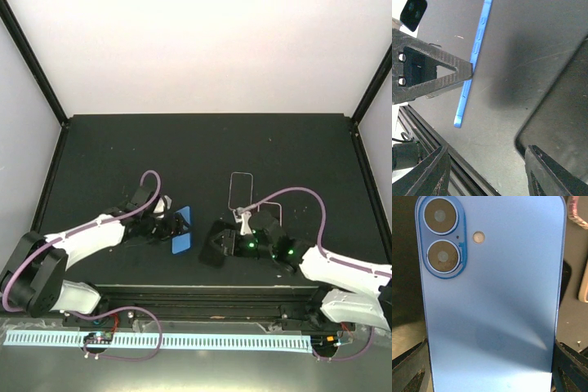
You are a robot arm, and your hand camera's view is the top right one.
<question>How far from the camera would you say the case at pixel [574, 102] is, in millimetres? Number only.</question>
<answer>157</answer>
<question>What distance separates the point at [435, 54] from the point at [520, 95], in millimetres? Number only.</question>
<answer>114</answer>
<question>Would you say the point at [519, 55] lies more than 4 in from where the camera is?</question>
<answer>Yep</answer>
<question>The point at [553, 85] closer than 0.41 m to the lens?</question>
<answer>Yep</answer>
